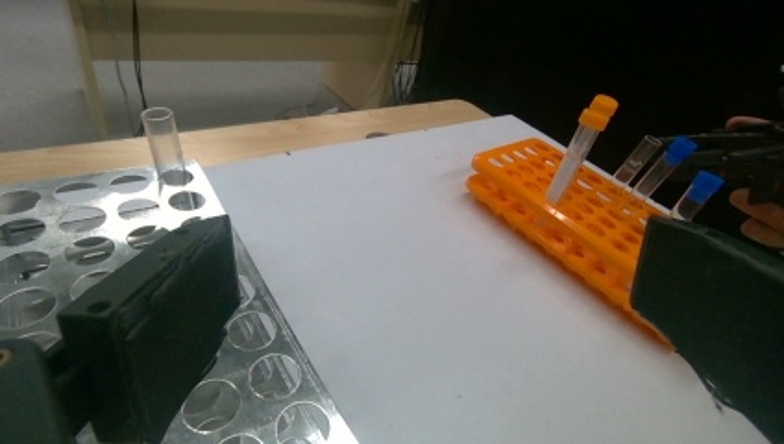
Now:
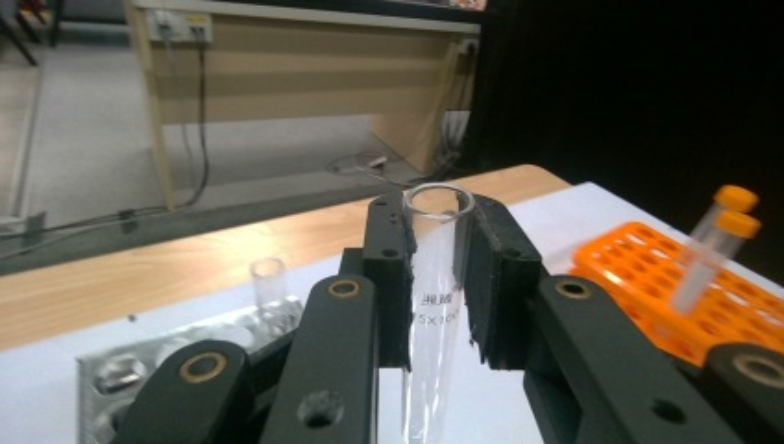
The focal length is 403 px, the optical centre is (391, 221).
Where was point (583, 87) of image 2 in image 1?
[525, 39]
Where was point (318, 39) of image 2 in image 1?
out of view
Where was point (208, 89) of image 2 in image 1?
[141, 23]
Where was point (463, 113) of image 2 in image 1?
[413, 67]
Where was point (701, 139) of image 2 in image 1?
[625, 90]
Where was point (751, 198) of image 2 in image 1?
[614, 105]
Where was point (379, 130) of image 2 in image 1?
[332, 81]
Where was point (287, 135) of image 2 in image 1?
[235, 83]
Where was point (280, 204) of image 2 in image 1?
hidden
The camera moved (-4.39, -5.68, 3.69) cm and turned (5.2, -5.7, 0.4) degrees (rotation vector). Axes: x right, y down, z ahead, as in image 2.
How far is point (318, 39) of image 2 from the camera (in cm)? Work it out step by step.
Same point in image 1: out of view, so can't triangulate
Depth: about 143.1 cm
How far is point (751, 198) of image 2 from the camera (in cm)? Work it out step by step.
Same point in image 1: (614, 105)
Lens distortion: small
Without the rotation = (614, 105) rotated by (-5.2, 5.7, -0.4) degrees = (663, 136)
Shift in x = 663 - 751 = -88 px
Pixels from centre = 663 - 391 = 272 px
Depth = (focal length * move right - pixels from centre * move ahead) / shift = (403 * (-4.39) - 272 * 3.69) / (-88) = (-1769.17 - 1003.68) / (-88) = -2772.85 / (-88) = 31.5 cm
